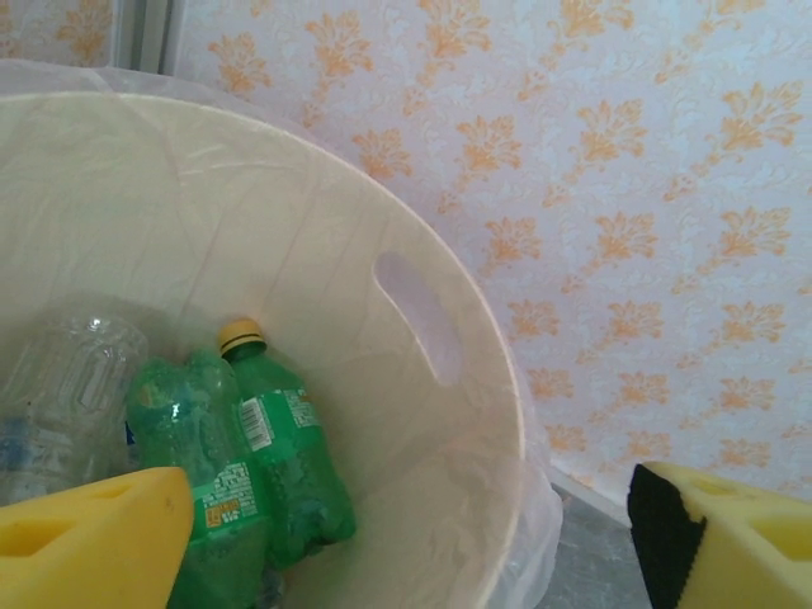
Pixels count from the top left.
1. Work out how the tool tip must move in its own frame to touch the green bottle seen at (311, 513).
Left by 5.5 cm; down by 16.2 cm; forward by 13.8 cm
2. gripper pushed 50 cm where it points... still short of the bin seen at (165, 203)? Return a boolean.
False
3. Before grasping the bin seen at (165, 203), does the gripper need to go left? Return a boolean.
True
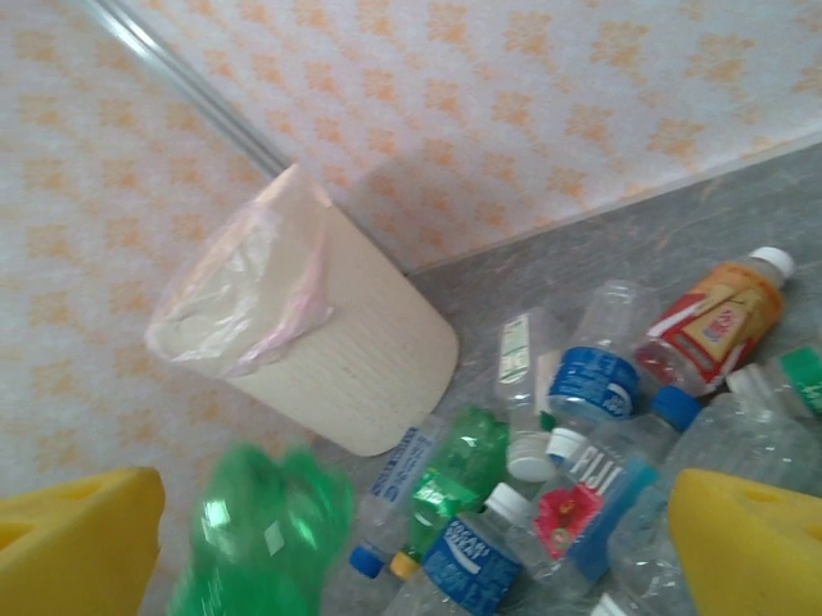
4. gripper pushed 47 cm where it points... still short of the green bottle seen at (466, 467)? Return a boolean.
False
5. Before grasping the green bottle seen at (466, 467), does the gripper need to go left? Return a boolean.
False
